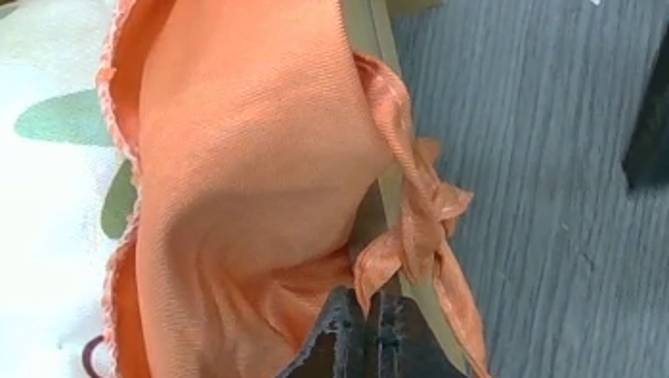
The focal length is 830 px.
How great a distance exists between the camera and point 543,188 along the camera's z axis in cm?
25.3

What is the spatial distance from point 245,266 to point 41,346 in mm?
39

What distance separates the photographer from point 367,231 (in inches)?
5.67

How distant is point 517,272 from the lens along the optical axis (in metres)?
0.254

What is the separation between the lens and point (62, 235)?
0.482 feet

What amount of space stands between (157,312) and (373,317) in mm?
33

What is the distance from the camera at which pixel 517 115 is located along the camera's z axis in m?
0.257

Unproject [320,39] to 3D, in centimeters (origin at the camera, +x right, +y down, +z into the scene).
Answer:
(-0.2, -2.0, 11.4)

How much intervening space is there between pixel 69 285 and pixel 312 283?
0.138ft

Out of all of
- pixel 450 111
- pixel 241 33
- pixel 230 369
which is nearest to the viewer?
pixel 241 33

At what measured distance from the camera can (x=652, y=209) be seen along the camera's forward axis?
243 mm

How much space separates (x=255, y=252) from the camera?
136 mm

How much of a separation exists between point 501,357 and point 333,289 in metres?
0.125

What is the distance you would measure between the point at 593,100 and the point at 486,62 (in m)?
0.036

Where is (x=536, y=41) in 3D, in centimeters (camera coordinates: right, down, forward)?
(6.3, -4.6, 25.6)

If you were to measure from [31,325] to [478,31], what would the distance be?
169 mm

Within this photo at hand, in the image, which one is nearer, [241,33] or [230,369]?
[241,33]

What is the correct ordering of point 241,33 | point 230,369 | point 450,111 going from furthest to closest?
point 450,111, point 230,369, point 241,33

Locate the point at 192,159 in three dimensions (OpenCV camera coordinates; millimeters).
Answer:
(-20, -4, 119)

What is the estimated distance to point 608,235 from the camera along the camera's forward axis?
9.71 inches

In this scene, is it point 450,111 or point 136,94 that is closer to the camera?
point 136,94

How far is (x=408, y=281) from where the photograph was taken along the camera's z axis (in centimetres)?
14.9
